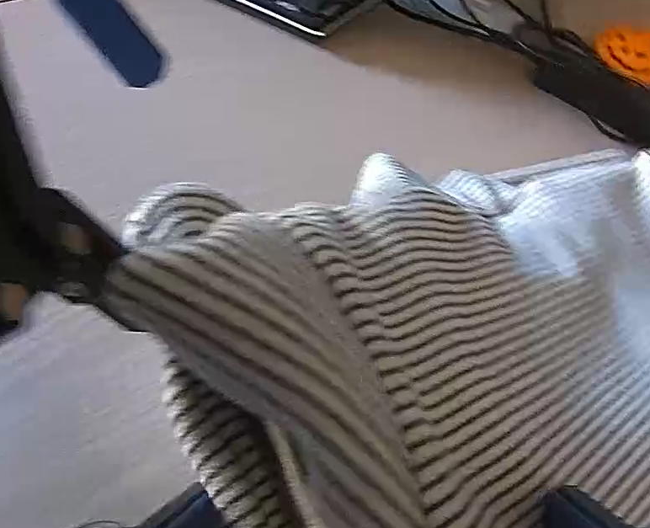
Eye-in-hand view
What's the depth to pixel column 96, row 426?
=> About 17.7 cm.
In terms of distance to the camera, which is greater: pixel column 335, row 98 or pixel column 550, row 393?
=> Pixel column 335, row 98.
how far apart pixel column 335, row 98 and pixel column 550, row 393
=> About 24.9 cm.
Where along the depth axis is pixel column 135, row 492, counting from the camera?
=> About 16.4 cm.
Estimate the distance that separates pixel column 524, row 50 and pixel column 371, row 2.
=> About 13.8 cm.
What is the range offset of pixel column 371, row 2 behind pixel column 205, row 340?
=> About 30.3 cm.
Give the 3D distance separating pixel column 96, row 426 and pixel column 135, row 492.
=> About 2.6 cm.
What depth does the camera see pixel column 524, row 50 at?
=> About 47.8 cm.
